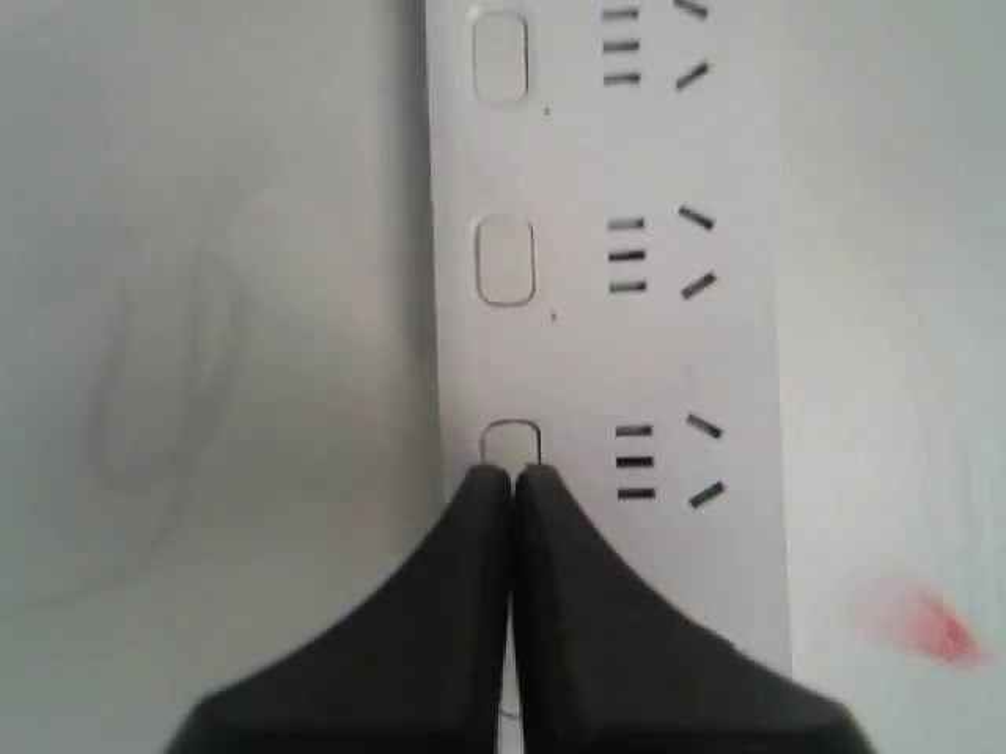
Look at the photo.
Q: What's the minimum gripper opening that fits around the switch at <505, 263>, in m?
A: 0.012 metres.
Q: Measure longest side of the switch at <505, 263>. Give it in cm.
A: 1.8 centimetres.
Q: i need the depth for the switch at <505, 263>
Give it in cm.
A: 15.7 centimetres.
